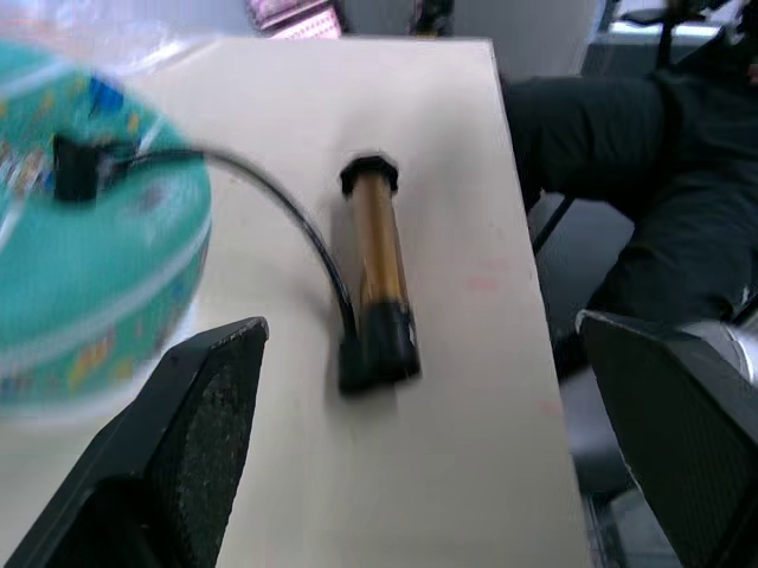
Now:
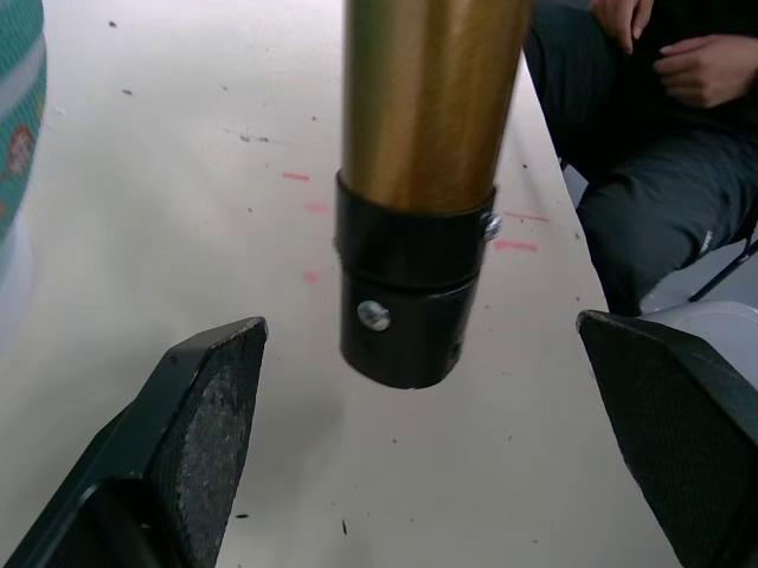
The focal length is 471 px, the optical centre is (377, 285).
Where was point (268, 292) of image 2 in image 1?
[317, 318]
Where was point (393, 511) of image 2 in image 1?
[379, 426]
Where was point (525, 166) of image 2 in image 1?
[499, 231]
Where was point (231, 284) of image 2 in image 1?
[297, 315]
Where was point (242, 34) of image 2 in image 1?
[308, 169]
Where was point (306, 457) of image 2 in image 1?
[332, 397]
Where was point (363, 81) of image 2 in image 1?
moved
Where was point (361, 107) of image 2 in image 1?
moved
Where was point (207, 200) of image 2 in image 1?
[286, 271]
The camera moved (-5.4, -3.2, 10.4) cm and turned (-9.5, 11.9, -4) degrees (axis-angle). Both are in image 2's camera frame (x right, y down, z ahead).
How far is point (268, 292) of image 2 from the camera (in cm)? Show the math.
Match in image 1: (317, 318)
Lens distortion: small
Without the rotation = (317, 318) rotated by (9.5, -11.9, 4) degrees = (213, 231)
Parallax in y = 231 - 292 = -61 px
Pixels from centre = 231 - 285 = -54 px
Depth = (focal length * move down - pixels from centre * move ahead) / parallax = (471 * (-3.2) - (-54) * 10.4) / (-61) = (-1507.2 - (-561.6)) / (-61) = -945.6 / (-61) = 15.5 cm
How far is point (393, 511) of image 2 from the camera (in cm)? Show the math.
Match in image 1: (379, 426)
Lens distortion: small
Without the rotation = (379, 426) rotated by (9.5, -11.9, 4) degrees = (274, 343)
Parallax in y = 343 - 511 = -168 px
Pixels from centre = 343 - 285 = 58 px
Depth = (focal length * move down - pixels from centre * move ahead) / parallax = (471 * (-3.2) - 58 * 10.4) / (-168) = (-1507.2 - 603.2) / (-168) = -2110.4 / (-168) = 12.6 cm
